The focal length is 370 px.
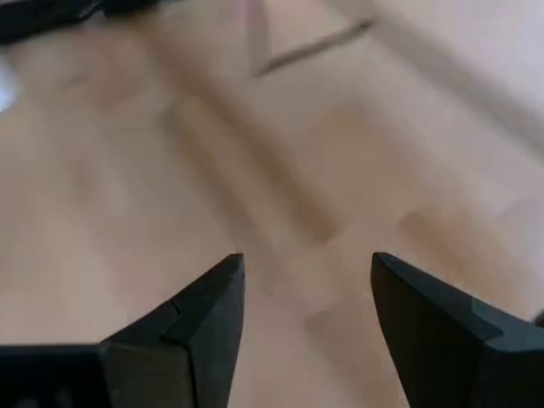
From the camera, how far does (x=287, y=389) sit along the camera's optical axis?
0.257 m

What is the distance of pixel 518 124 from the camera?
408mm

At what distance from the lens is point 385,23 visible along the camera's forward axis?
52.2cm

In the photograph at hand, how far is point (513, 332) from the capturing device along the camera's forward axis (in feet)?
0.197

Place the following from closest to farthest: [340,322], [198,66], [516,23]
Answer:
[340,322], [198,66], [516,23]

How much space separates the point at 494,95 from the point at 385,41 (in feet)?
0.518

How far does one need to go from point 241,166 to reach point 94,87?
21.6 cm

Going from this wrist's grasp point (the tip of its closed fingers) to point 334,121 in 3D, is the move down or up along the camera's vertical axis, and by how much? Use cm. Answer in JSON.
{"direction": "up", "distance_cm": 10.9}

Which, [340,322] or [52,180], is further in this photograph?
[52,180]

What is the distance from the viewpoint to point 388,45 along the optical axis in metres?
0.490

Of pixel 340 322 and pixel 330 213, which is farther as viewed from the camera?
pixel 330 213

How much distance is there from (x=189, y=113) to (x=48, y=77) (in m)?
0.190

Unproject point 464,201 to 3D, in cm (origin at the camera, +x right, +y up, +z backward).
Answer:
(18.4, 0.3, -34.8)

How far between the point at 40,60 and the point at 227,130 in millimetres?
273

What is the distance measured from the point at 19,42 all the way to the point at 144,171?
30.1cm

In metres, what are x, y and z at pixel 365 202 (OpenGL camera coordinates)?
(0.089, 0.002, -0.347)

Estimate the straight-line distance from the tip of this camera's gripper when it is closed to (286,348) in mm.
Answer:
186

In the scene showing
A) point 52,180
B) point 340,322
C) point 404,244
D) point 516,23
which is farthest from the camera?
point 516,23

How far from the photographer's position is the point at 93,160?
0.374 m

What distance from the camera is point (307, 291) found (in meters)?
0.297

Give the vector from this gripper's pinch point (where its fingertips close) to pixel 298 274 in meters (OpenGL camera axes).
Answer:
(0.009, -0.040, -0.197)

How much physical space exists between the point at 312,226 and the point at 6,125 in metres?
0.349

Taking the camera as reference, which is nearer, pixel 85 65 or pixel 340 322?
pixel 340 322

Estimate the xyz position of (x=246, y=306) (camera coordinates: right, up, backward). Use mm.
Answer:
(-20, -81, -291)

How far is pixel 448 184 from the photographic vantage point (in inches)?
14.16

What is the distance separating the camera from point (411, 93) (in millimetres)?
437

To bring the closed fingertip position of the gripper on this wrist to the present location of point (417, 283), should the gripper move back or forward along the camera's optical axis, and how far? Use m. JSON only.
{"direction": "back", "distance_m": 0.027}
